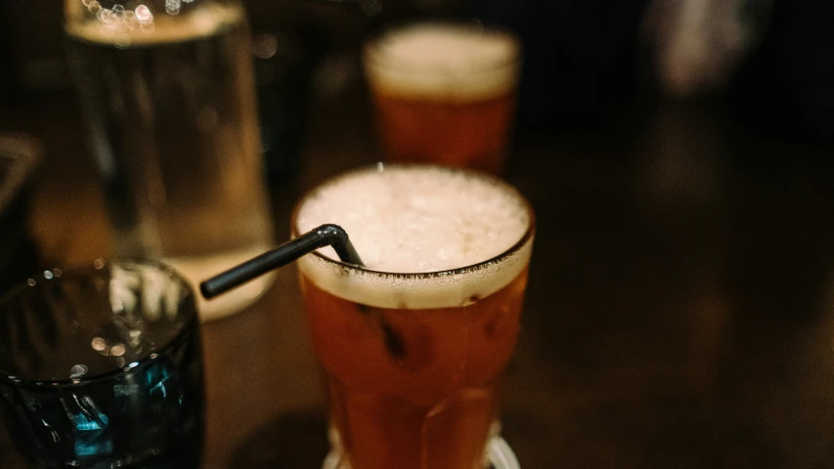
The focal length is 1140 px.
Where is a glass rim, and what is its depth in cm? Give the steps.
Location: (434, 273)
Endpoints: (289, 222), (534, 224)
Span in the image = sqrt((534 - 289)^2 + (224 - 222)^2) = 245 px
Physical span: about 8.8 cm
Distance from the camera = focal length * physical span / span in the image = 1140 * 8.8 / 245 = 40.9 cm
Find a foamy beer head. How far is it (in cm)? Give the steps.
Location: (418, 235)
Endpoints: (295, 234), (532, 237)
Span in the image = sqrt((532 - 295)^2 + (237 - 234)^2) = 237 px
Physical span: about 8.9 cm
Distance from the camera = focal length * physical span / span in the image = 1140 * 8.9 / 237 = 42.8 cm
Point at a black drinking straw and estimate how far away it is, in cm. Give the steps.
Location: (282, 258)
Endpoints: (199, 287), (346, 234)
Span in the image = sqrt((346 - 199)^2 + (287 - 234)^2) = 156 px
Physical span: about 5.2 cm
Distance from the camera = focal length * physical span / span in the image = 1140 * 5.2 / 156 = 38.0 cm
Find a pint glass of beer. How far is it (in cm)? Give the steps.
Location: (445, 93)
Endpoints: (367, 46), (509, 132)
Span in the image = sqrt((509 - 367)^2 + (132 - 46)^2) = 166 px
Physical span: about 8.8 cm
Distance from the camera = focal length * physical span / span in the image = 1140 * 8.8 / 166 = 60.4 cm
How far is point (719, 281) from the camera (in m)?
0.565
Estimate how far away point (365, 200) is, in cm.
45.4
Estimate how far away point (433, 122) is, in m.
0.595
